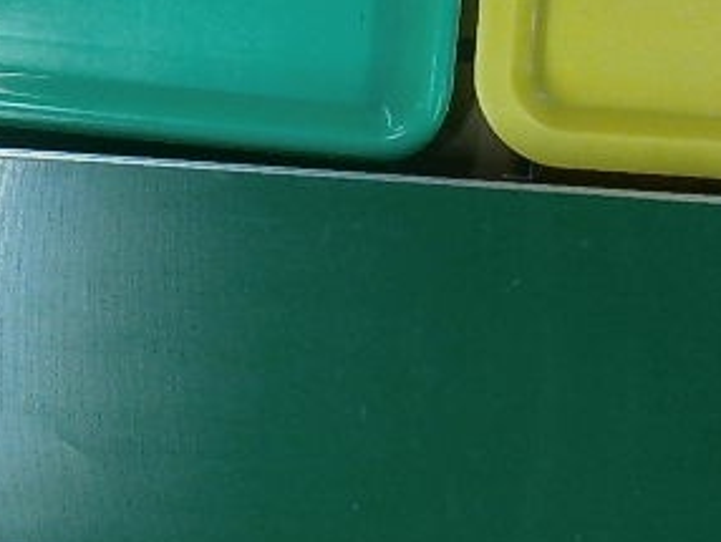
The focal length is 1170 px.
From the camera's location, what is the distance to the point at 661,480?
1.421ft

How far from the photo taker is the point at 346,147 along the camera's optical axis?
463mm

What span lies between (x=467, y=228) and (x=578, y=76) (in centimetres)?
9.8

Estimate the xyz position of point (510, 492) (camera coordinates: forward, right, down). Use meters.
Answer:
(0.436, 0.056, 0.084)

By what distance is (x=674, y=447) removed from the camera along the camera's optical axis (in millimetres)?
431

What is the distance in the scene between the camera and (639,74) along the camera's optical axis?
47.4 cm

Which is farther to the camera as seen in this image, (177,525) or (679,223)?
(177,525)

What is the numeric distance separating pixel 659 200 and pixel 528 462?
10.8cm

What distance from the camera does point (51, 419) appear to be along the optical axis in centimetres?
44.2

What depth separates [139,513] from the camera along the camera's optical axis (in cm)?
44.6

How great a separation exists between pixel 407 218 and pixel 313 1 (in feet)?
0.36

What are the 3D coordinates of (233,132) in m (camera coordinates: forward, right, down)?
(0.467, -0.050, -0.054)

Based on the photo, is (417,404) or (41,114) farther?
(41,114)

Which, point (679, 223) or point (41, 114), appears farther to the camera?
point (41, 114)

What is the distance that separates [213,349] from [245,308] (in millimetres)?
20

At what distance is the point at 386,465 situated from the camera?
0.44m

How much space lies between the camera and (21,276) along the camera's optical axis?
433 mm

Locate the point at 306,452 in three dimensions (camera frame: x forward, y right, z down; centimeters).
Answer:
(43.8, -2.0, 6.8)

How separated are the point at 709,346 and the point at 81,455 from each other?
9.32 inches

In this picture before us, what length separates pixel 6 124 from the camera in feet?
1.55
